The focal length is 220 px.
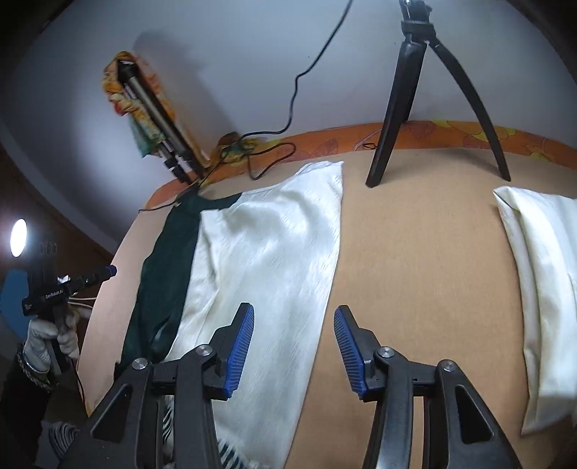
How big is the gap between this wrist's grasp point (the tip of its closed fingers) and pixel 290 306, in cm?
4.7

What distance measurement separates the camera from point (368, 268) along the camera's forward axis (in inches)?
6.59

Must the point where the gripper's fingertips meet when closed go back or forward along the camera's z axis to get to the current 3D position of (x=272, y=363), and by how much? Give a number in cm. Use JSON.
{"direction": "forward", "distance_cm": 2.5}

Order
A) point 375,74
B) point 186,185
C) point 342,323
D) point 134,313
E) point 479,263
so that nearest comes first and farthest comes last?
point 342,323 < point 479,263 < point 375,74 < point 134,313 < point 186,185

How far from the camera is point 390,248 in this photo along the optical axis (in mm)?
168

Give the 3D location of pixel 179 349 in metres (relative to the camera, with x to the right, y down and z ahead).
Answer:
(-0.098, 0.089, 0.166)

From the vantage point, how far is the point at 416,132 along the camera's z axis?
9.15 inches

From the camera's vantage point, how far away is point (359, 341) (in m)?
0.08

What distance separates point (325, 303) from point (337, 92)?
287 millimetres

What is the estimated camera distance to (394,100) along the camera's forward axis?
145mm

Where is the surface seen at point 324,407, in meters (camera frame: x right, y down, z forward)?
(0.024, 0.108, 0.122)

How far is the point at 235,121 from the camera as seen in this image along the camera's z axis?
0.34 meters

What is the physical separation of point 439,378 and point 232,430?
15.7 centimetres

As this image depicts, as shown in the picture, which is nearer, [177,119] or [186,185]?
[177,119]

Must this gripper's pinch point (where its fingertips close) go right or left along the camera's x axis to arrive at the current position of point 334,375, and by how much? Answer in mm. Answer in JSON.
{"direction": "right", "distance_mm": 30}

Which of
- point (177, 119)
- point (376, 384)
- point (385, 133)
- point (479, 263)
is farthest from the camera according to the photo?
point (177, 119)

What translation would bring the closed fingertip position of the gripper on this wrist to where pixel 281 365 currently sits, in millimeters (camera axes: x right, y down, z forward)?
(-7, 50, 22)

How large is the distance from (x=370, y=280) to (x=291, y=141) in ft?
0.89

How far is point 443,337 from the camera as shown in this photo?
0.11m

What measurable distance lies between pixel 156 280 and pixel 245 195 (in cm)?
17.0

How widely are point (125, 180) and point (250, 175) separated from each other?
589 millimetres

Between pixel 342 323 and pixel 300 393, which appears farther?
pixel 300 393

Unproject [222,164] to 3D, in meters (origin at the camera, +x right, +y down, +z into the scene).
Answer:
(-0.127, -0.163, 0.390)

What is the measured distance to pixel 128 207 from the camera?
0.76 m

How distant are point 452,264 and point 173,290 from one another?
0.937 feet

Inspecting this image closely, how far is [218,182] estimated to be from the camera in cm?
35.7

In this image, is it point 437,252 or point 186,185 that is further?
point 186,185
